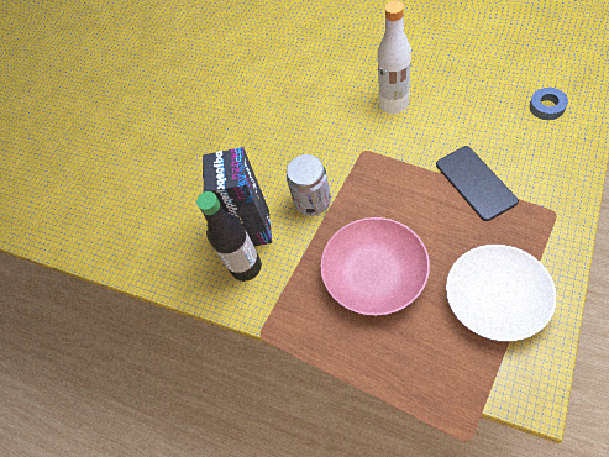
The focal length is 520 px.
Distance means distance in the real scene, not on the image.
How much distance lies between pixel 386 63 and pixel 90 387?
1.23m

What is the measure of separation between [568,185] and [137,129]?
2.870ft

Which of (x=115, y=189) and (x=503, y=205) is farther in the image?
(x=115, y=189)

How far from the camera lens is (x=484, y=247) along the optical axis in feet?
2.83

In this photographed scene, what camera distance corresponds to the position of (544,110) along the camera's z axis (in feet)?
3.25

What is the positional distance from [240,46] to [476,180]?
63.6 centimetres

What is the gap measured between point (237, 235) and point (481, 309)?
1.335 feet

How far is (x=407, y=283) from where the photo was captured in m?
0.88

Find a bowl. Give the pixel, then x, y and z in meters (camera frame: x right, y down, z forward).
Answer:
[500, 293], at (0.317, 0.105, 0.850)

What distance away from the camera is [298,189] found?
35.58 inches

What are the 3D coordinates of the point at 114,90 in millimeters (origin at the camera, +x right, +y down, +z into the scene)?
(-449, -324, 1220)

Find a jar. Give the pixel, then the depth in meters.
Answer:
(308, 184), 0.887 meters

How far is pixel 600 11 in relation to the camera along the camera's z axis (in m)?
1.11

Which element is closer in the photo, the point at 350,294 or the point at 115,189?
the point at 350,294

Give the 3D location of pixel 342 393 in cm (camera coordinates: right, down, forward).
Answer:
(10.3, 44.7, 140.4)

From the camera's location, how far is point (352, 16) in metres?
1.22

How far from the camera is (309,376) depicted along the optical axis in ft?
4.72

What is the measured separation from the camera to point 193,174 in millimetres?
1066
